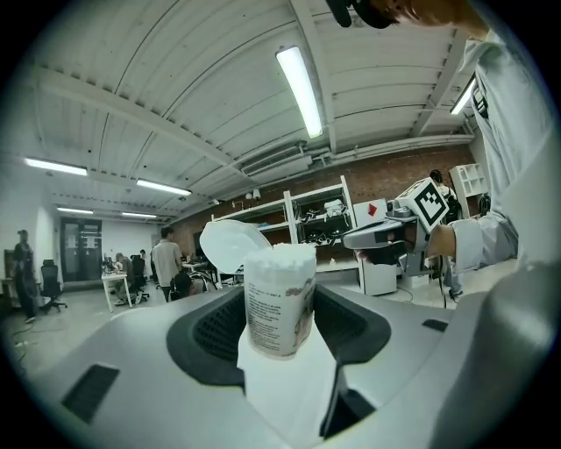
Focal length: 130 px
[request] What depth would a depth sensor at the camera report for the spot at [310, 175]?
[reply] 334 cm
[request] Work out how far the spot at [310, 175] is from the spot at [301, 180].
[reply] 25 cm
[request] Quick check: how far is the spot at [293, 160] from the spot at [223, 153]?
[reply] 153 cm
